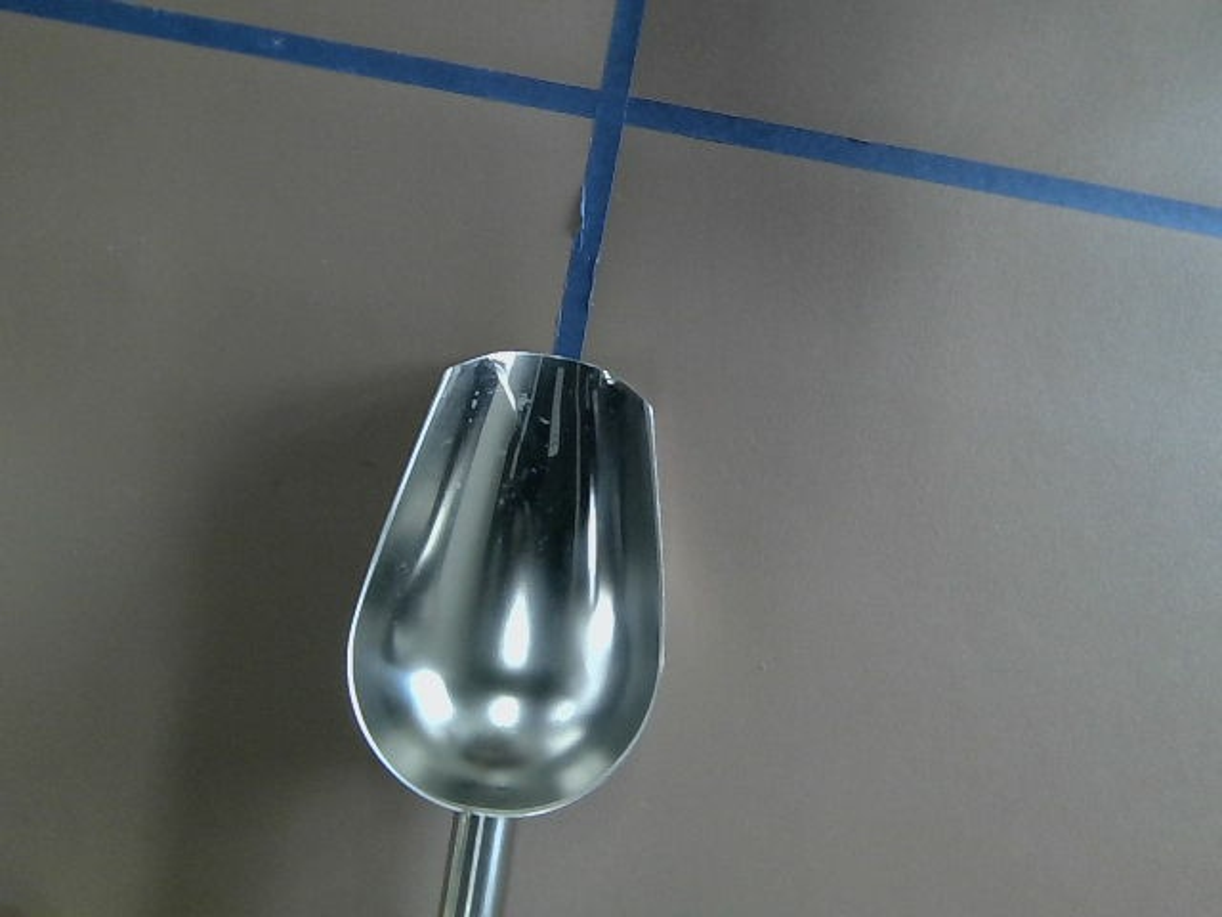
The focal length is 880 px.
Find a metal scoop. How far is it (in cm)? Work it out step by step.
Position in the image: (506, 640)
Opposite edges: (352, 635), (661, 635)
Apparent size = 661 - 352 = 309 px
Actual size ~ 9.9 cm
Depth = focal length * actual size / apparent size = 880 * 9.9 / 309 = 28.2 cm
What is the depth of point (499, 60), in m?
0.31
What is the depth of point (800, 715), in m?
0.32
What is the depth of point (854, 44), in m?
0.32
